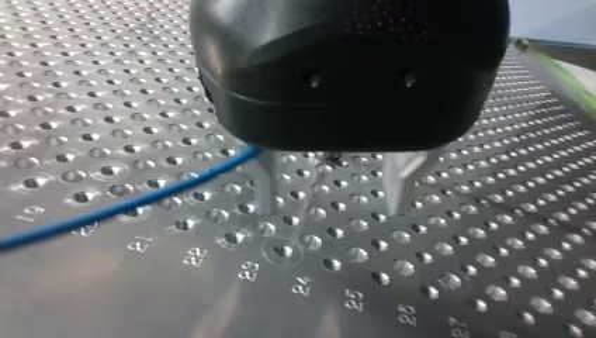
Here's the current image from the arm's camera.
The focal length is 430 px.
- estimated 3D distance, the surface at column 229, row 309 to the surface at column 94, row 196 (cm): 7
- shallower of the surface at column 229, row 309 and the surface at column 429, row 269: surface at column 229, row 309
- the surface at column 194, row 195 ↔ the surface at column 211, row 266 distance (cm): 4
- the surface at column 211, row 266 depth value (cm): 15
